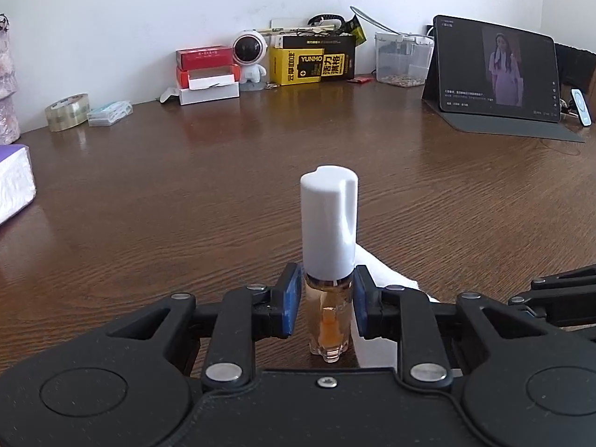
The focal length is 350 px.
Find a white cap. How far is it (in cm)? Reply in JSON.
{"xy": [329, 189], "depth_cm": 11.0}
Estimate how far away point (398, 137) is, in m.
0.474
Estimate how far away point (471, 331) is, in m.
0.074
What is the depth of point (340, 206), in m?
0.113
